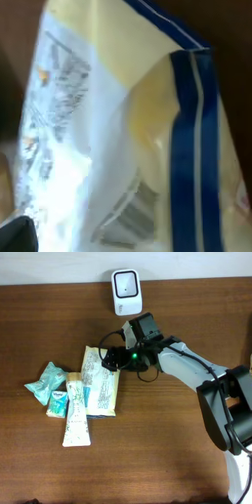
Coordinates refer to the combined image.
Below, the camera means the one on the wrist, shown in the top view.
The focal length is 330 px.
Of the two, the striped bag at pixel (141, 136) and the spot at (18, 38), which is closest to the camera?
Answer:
the striped bag at pixel (141, 136)
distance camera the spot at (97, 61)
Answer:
98 millimeters
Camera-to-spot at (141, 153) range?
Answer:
92 millimeters
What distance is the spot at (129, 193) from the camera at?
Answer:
94 millimeters
